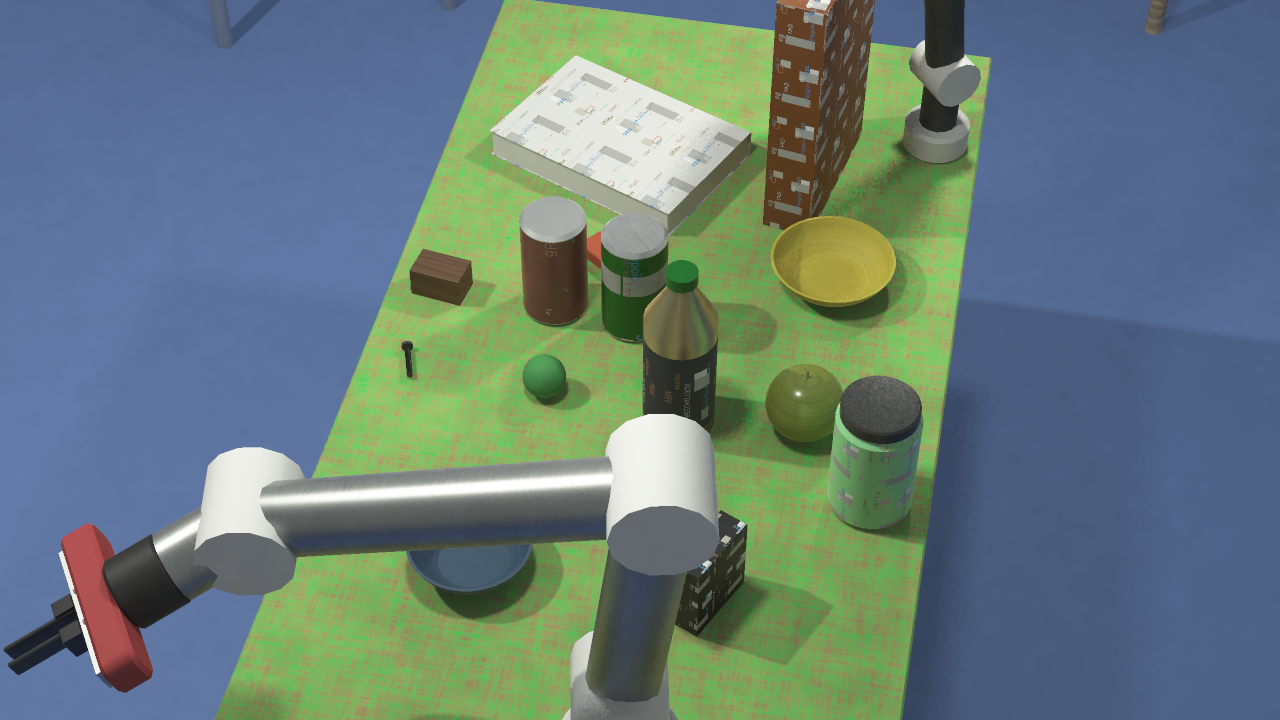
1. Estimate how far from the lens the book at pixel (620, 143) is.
About 2.27 meters.
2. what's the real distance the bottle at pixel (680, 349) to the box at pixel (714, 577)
About 0.22 meters.
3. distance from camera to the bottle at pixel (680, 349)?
About 1.93 meters.
